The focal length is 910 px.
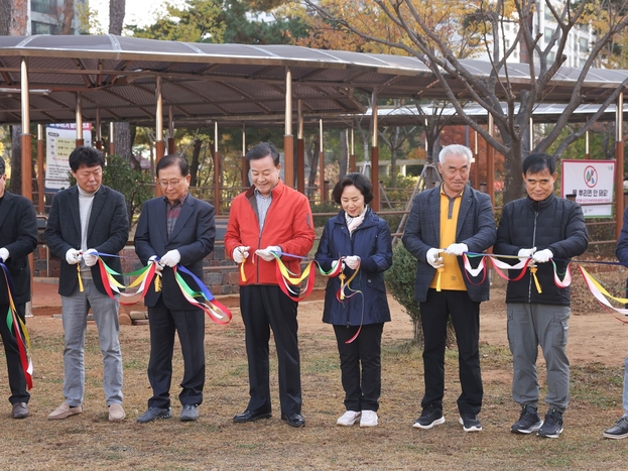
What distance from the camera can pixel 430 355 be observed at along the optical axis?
592cm

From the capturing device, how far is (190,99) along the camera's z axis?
16498mm

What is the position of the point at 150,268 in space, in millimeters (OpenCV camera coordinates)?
(-1080, 220, 6042)

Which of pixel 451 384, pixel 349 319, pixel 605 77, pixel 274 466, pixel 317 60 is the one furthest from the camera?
pixel 605 77

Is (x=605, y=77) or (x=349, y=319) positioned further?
(x=605, y=77)

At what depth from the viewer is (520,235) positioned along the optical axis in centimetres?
581

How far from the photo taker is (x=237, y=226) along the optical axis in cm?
616

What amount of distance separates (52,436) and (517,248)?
10.3 feet

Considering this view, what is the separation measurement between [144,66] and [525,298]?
339 inches

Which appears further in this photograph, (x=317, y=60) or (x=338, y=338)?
(x=317, y=60)

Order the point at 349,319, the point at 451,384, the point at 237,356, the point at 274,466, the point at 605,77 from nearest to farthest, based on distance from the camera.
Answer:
the point at 274,466, the point at 349,319, the point at 451,384, the point at 237,356, the point at 605,77

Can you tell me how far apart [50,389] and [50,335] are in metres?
3.15

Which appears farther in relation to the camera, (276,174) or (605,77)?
(605,77)

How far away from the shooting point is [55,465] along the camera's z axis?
4.99 metres

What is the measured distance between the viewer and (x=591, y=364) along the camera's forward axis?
8.45 meters

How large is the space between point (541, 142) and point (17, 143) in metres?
12.7

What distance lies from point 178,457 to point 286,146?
26.0 ft

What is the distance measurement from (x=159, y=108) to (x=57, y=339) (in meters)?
4.61

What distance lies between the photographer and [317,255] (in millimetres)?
6125

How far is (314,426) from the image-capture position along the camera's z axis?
600 cm

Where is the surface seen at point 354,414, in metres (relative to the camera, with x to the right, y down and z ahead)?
(0.27, 1.18, 6.01)

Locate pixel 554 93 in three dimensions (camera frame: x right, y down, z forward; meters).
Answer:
(4.15, -2.45, 15.67)

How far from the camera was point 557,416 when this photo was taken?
224 inches
